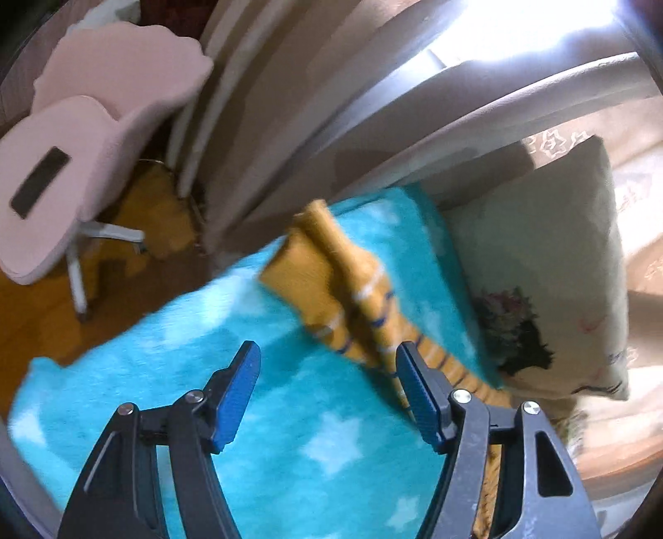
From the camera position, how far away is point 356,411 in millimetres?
161

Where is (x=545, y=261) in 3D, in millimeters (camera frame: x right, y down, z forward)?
(233, -19, 201)

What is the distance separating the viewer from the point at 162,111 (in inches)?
10.61

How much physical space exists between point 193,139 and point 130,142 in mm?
418

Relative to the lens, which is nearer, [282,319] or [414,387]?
[414,387]

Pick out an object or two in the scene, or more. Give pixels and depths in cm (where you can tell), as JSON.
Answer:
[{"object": "pink chair", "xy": [82, 123]}, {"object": "floral pillow", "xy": [538, 268], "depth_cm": 21.2}]

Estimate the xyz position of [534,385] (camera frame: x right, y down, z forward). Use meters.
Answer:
(0.314, 0.162, 0.270)

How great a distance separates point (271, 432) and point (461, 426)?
110 millimetres

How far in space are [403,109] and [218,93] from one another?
1.522 ft

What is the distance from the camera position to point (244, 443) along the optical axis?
11.7 centimetres

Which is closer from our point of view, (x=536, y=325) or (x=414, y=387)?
(x=414, y=387)

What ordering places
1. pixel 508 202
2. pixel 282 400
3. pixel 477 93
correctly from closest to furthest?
pixel 282 400 → pixel 477 93 → pixel 508 202

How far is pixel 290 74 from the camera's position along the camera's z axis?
1.068 ft

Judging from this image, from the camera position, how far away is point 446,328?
0.822 feet

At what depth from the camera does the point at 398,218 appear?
242 millimetres

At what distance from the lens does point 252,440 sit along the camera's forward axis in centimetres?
12.0

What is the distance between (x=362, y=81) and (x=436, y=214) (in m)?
0.190

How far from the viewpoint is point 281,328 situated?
15.0 centimetres
